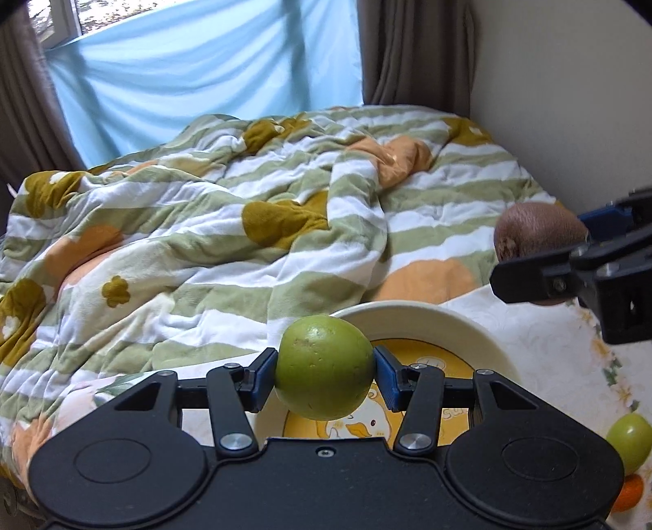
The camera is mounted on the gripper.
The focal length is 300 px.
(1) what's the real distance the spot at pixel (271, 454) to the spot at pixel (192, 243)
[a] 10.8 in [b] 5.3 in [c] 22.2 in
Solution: [c] 22.2 in
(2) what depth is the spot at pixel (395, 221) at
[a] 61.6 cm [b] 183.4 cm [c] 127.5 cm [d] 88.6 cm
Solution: [a] 61.6 cm
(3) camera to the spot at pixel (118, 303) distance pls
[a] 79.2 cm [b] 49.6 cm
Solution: [b] 49.6 cm
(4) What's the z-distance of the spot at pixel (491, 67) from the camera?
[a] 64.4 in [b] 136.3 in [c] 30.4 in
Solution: [c] 30.4 in
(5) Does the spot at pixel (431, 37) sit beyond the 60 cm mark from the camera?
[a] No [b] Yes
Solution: [b] Yes
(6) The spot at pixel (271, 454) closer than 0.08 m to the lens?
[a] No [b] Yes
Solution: [b] Yes
